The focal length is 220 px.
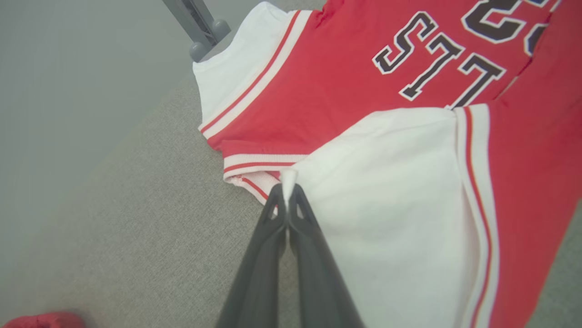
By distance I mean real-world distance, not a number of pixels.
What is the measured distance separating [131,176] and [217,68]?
143mm

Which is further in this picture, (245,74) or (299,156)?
(245,74)

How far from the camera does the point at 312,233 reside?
0.08 meters

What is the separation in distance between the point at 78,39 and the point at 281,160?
1.464 feet

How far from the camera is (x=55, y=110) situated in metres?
0.38

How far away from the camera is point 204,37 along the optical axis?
48.4 centimetres

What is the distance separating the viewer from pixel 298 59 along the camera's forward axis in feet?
0.61

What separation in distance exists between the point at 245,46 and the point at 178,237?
19.1cm

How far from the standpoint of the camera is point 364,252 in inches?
4.93

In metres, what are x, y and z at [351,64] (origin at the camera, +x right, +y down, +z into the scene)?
(0.048, -0.087, 0.176)

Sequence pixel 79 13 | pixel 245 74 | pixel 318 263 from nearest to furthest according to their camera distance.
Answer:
1. pixel 318 263
2. pixel 245 74
3. pixel 79 13

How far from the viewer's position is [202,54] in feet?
1.61

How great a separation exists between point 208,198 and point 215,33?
47.5cm

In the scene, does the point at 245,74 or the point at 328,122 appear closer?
the point at 328,122

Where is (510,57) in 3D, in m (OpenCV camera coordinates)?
(0.150, -0.079, 0.144)

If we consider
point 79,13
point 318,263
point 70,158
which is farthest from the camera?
point 70,158

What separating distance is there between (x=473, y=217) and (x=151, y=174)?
248 millimetres

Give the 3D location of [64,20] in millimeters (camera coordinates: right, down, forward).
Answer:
(-353, -238, 323)

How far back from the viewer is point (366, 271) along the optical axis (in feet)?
0.40

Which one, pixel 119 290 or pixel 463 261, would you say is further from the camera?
pixel 119 290

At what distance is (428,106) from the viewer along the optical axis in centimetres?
14.8

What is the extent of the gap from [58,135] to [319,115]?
53.0cm

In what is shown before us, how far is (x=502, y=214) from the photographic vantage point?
0.360 feet
